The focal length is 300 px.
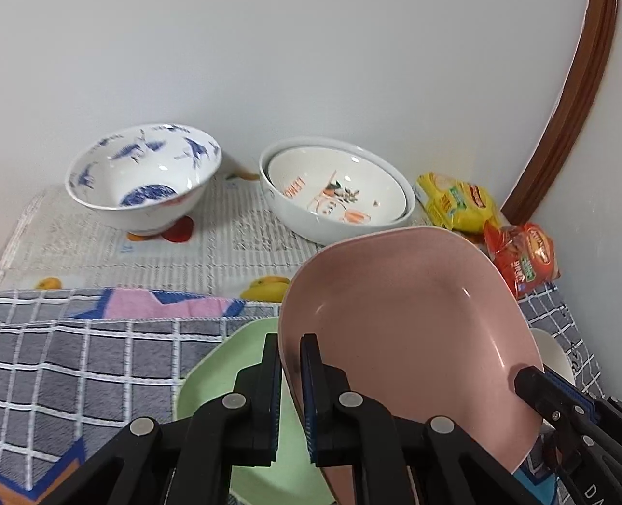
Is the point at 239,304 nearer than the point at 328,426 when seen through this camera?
No

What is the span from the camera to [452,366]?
0.484 feet

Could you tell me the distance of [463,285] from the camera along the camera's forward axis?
0.557 ft

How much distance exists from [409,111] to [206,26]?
32.5cm

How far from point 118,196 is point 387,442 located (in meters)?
0.384

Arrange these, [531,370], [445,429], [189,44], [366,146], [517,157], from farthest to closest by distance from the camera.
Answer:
[517,157], [366,146], [189,44], [531,370], [445,429]

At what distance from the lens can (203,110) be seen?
0.351 m

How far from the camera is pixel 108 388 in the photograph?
7.12 inches

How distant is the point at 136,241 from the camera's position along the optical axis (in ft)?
0.979

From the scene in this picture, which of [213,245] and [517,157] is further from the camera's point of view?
[517,157]

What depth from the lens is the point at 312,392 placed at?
0.270 feet

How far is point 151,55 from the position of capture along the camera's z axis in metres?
0.275

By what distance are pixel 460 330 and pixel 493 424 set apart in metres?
0.062

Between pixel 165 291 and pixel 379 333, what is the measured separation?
196 mm

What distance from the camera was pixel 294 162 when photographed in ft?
1.306

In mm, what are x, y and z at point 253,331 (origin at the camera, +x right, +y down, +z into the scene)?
(-46, 64, 231)

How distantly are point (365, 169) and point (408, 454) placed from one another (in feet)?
1.313

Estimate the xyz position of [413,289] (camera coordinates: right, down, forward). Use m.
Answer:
(0.062, 0.022, 0.171)

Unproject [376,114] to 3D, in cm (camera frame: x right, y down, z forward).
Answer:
(10.4, -21.4, 41.8)

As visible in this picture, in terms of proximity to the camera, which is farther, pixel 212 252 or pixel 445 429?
pixel 212 252

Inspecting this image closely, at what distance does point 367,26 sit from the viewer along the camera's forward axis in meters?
0.314

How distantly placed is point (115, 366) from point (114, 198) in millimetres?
218

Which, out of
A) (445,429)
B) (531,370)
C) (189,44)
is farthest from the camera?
(189,44)
